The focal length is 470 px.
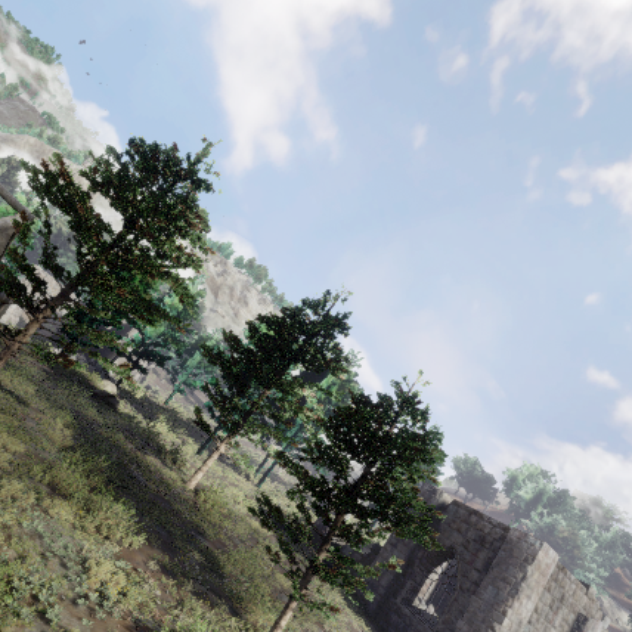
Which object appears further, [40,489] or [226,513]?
[226,513]

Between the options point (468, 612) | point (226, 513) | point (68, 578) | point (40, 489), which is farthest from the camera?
point (226, 513)

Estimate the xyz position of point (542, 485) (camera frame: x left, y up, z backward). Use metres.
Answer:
(-35.88, -27.46, -79.19)

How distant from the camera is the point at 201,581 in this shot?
12.4 m

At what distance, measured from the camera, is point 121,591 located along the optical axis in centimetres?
962

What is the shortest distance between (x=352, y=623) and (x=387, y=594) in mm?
3602

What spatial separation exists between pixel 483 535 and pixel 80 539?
16.0 metres

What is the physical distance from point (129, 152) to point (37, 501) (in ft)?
33.8

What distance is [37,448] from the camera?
43.4 ft

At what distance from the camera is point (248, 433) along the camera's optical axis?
22391 millimetres

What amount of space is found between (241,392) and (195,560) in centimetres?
937

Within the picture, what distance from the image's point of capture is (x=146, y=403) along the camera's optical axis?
35.4 meters

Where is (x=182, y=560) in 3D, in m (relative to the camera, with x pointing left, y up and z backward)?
(3.85, -6.99, -12.91)

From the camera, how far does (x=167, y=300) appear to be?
35.8 meters

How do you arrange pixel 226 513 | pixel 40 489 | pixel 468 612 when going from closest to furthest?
pixel 40 489 < pixel 468 612 < pixel 226 513

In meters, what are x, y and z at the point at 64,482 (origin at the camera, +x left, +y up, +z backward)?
(6.56, -4.33, -11.50)

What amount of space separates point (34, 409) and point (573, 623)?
23.2 meters

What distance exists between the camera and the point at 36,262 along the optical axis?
73.2 metres

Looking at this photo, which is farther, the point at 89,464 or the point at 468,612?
the point at 468,612

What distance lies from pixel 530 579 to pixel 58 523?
16329 mm

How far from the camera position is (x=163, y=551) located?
12634mm

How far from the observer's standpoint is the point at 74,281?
13.8 metres

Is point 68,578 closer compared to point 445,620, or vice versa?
point 68,578
